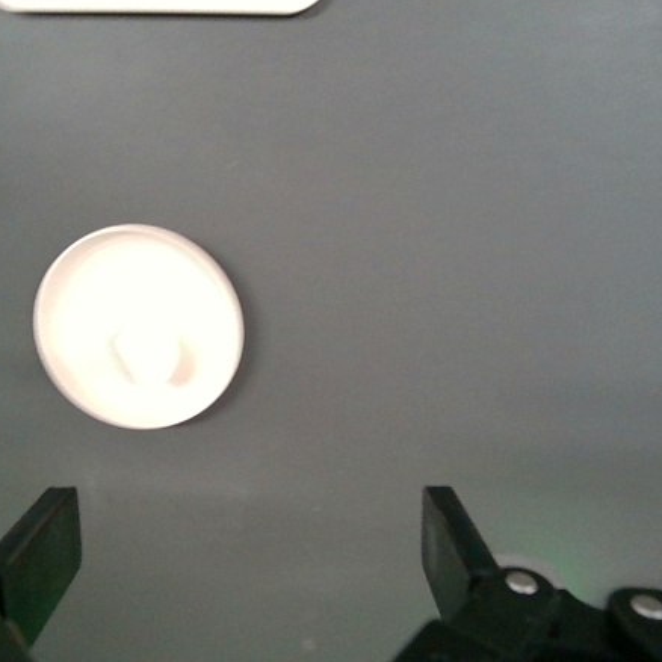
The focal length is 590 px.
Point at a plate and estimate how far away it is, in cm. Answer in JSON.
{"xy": [86, 293], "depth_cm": 56.7}
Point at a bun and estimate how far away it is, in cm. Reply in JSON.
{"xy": [148, 357], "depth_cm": 56.7}
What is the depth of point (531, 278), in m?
0.536
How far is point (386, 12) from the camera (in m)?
0.494
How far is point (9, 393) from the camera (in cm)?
60.3
